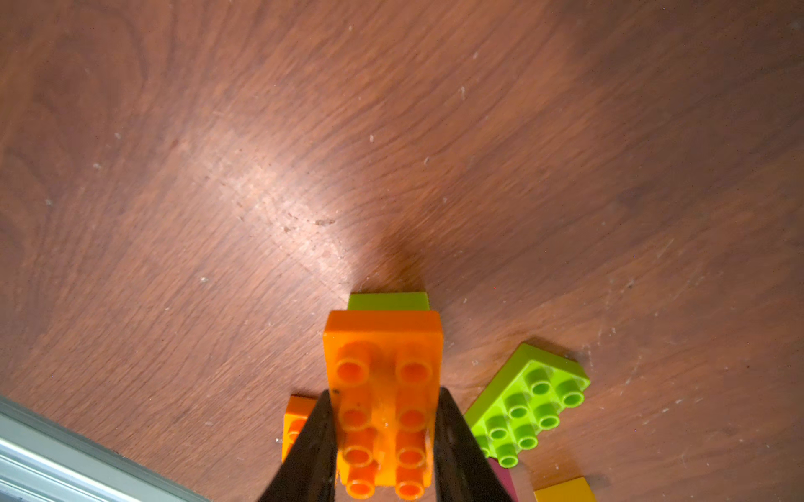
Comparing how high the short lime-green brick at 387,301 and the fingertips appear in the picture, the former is higher.
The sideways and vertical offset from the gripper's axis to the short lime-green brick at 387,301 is 0 cm left and 2 cm up.
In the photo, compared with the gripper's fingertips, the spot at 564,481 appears lower.
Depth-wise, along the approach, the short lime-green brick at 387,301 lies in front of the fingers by 3 cm.
